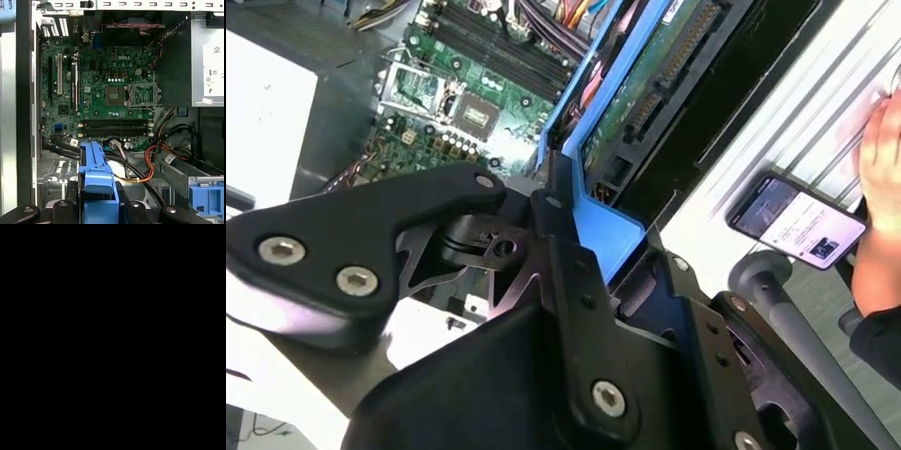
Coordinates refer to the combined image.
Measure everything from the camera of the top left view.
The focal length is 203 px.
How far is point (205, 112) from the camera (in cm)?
43.0
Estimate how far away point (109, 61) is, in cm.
44.4
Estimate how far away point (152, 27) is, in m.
0.30
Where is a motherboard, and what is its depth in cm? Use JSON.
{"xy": [93, 94], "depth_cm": 44.3}
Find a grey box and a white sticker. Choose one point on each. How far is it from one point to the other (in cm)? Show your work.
Grey box: pixel (206, 31), depth ≈ 30.4 cm
White sticker: pixel (218, 71), depth ≈ 30.3 cm
Gap across the image ≈ 6.4 cm
Depth gap = 30.4 - 30.3 = 0.1 cm
Straight-line distance = √(gap across the image² + depth gap²) = √(6.4² + 0.1²) = 6.4 cm
